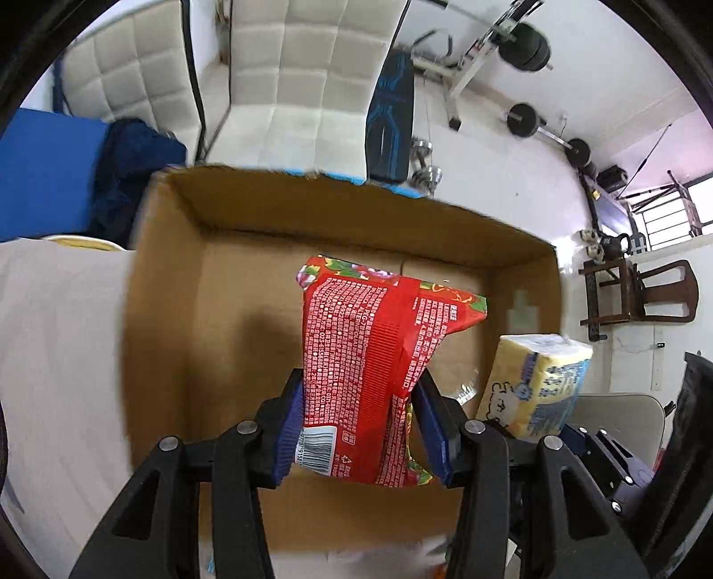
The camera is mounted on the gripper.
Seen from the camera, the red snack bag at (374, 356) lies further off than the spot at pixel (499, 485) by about 5.0 centimeters.
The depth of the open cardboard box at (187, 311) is 19.2 centimeters.
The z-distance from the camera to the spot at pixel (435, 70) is 118.6 centimeters.
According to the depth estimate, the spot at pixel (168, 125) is 45.0 centimeters from the camera.
